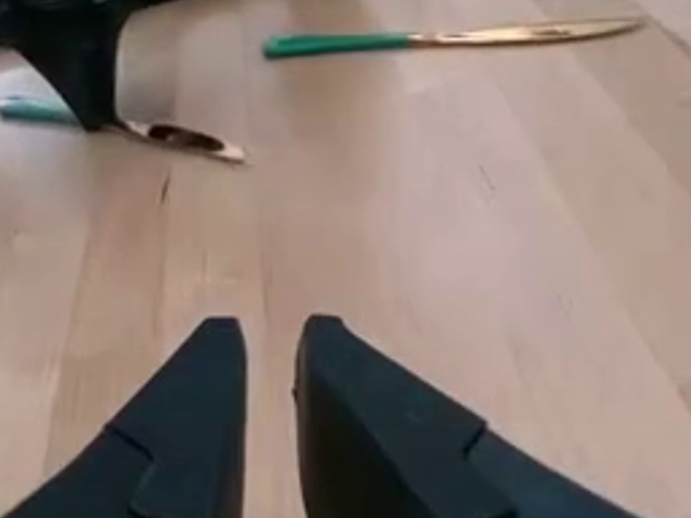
Q1. Estimate depth: the gold-bladed knife located at <449, 39>. Reply in plain English.
A1. It's roughly 551 mm from the lens.

Q2. how far is the gold-bladed knife located at <449, 39> from point <284, 152> in real life
Reply in plain English.
A2. It's about 138 mm.

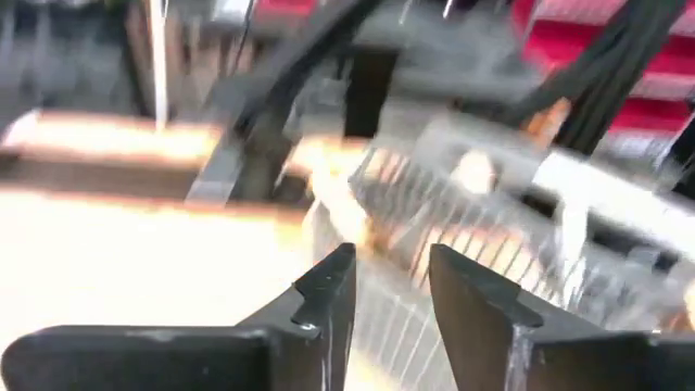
Q3. Estimate depth: point <677, 85>. Reply in plain English.
A3. It's roughly 1899 mm from the lens.

Q4. how far is point <655, 43> from point <459, 264> in real life
Reply in plain English.
A4. It's about 372 mm.

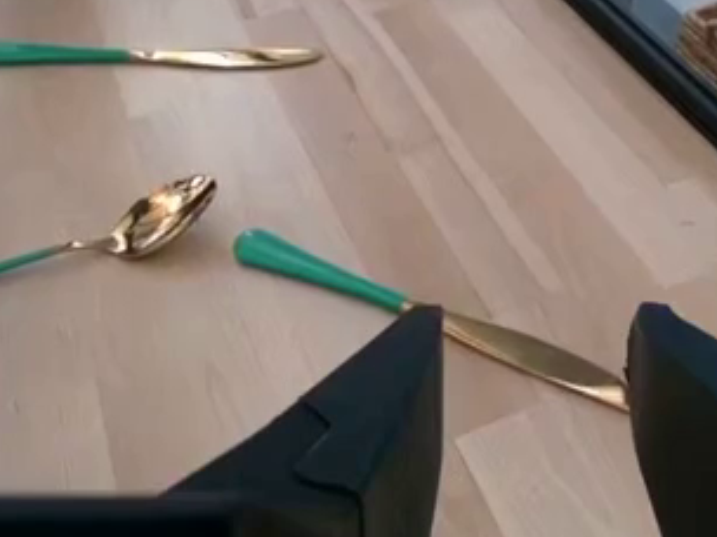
Q5. Estimate depth: point <8, 17>. Reply in plain English.
A5. It's roughly 585 mm from the lens.

Q6. how far is point <74, 184> from point <262, 462> in real life
Reply in plain English.
A6. It's about 438 mm.

